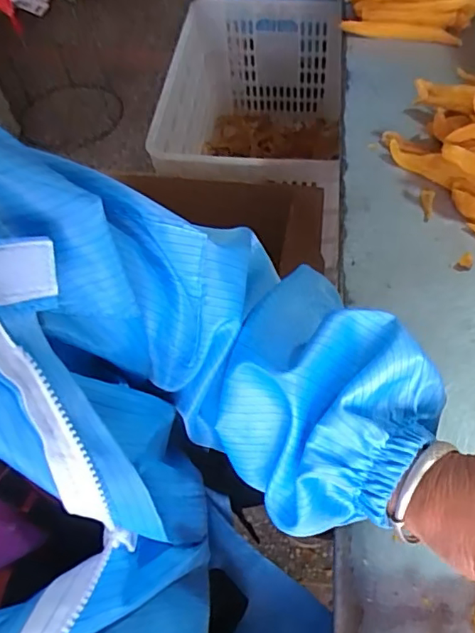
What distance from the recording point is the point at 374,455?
29.2 cm

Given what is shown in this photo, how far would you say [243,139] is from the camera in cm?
134.8

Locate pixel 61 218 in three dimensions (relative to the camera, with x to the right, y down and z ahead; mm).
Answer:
(-83, -46, 274)

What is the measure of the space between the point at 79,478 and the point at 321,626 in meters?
0.279

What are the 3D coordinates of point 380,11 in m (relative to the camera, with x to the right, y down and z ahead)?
(0.198, -0.418, 0.762)

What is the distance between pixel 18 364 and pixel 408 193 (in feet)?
1.574

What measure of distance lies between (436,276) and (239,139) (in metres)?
0.911

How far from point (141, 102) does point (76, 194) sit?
189.6cm

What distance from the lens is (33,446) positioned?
23.8 centimetres

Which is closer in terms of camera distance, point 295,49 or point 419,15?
point 419,15

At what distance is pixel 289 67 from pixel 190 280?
1.116 m

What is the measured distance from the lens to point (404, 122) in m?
0.666

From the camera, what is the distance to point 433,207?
58.2cm

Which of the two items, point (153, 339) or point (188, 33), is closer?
point (153, 339)

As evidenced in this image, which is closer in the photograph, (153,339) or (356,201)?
(153,339)

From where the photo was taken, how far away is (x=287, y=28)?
1224 mm

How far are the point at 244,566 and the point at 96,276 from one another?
11.44 inches

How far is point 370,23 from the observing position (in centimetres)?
76.8

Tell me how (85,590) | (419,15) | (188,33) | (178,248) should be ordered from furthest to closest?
(188,33), (419,15), (178,248), (85,590)

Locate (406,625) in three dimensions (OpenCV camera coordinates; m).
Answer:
(0.114, 0.210, 0.356)

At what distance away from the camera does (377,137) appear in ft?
2.137

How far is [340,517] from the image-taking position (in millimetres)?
340

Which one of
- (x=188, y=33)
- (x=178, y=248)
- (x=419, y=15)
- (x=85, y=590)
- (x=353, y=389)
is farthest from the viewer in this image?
(x=188, y=33)
